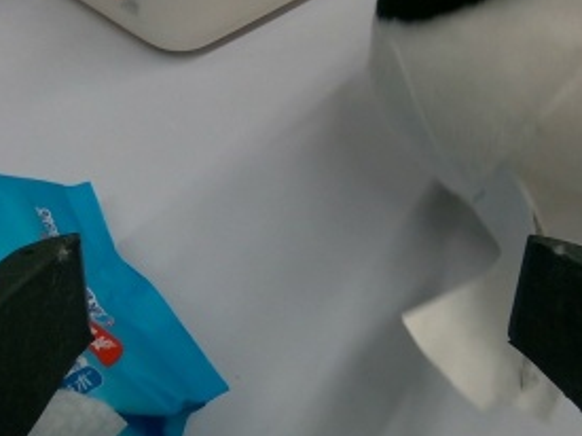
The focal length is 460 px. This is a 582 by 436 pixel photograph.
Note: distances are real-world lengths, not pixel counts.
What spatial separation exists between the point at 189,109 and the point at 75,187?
107 mm

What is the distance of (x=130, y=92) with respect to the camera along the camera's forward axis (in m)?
0.282

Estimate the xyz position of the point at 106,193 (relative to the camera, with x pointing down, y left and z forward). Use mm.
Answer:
(-13, 95, 231)

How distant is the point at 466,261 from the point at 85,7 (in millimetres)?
319

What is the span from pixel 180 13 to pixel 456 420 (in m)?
0.261

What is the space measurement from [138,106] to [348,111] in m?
0.129

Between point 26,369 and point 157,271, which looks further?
point 157,271

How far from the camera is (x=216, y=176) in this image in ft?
0.806

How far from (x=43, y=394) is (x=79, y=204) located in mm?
127

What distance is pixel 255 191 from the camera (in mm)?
242

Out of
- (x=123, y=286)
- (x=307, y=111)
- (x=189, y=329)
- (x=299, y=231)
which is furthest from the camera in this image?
(x=307, y=111)

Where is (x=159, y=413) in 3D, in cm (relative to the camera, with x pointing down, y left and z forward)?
(5.8, 3.9, 13.2)

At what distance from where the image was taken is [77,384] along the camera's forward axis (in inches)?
4.63

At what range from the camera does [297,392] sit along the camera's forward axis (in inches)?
7.15

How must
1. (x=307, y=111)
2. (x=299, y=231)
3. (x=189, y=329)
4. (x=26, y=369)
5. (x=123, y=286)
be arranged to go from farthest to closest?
(x=307, y=111) → (x=299, y=231) → (x=189, y=329) → (x=123, y=286) → (x=26, y=369)

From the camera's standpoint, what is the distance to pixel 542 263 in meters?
0.087

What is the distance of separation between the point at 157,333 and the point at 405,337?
4.17 inches

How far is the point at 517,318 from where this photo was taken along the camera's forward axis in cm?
9.3

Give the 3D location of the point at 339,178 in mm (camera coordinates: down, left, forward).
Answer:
(-21, -26, 254)

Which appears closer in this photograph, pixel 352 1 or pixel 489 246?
pixel 489 246

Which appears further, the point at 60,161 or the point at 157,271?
the point at 60,161

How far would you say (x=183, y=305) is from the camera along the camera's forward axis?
198mm

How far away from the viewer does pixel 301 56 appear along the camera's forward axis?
32.3 cm
